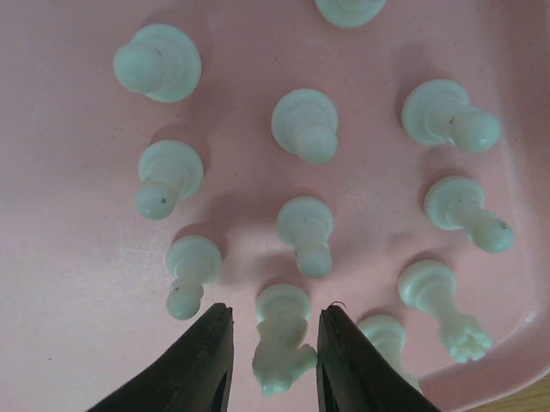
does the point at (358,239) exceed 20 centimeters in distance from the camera no
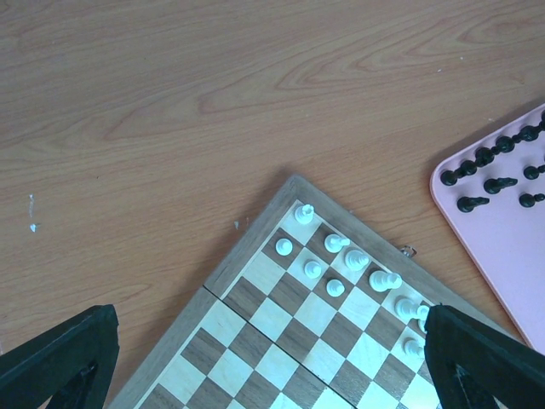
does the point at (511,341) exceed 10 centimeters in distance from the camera no
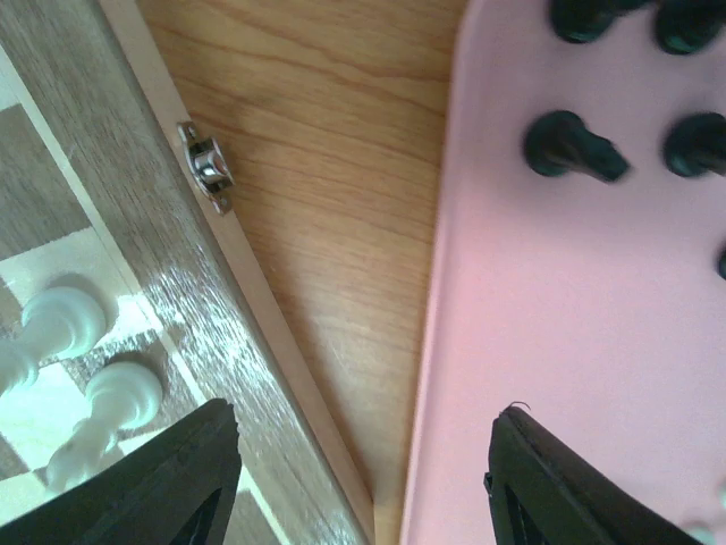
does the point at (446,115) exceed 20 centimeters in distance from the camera no
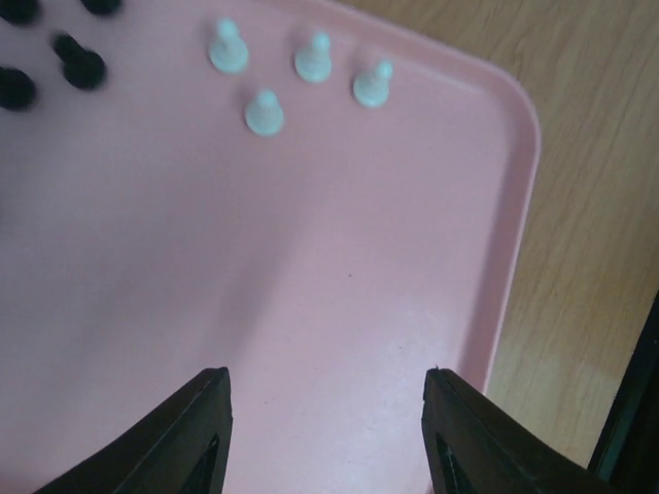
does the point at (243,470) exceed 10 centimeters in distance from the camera yes
